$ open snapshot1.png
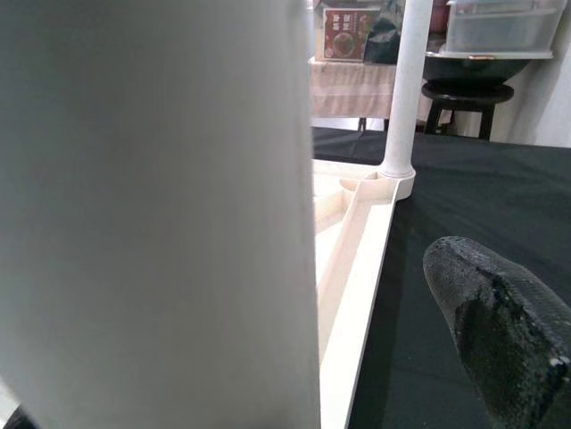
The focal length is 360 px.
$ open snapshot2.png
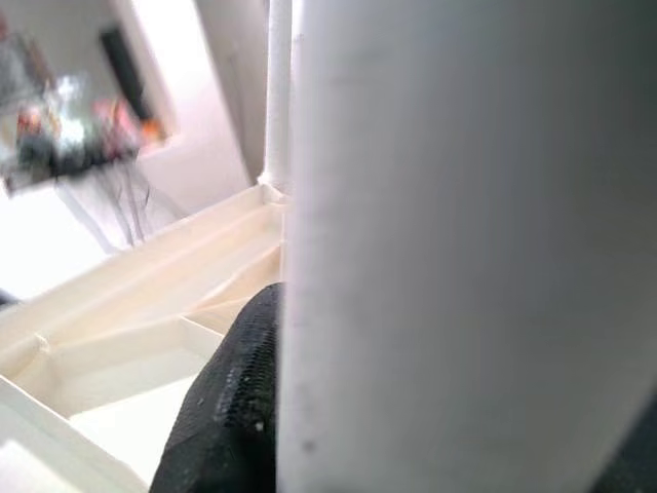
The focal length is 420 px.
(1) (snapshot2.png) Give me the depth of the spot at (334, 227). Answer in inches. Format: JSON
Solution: {"result_in": 2.9}
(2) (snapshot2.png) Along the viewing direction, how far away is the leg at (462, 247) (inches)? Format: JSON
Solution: {"result_in": 2.6}
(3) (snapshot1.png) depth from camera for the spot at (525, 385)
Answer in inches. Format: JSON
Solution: {"result_in": 2.5}
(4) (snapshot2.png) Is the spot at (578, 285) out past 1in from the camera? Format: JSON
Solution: {"result": true}
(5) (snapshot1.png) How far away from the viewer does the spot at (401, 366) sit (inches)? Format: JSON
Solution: {"result_in": 10.8}
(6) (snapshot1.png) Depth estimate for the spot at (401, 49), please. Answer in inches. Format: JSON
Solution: {"result_in": 18.4}
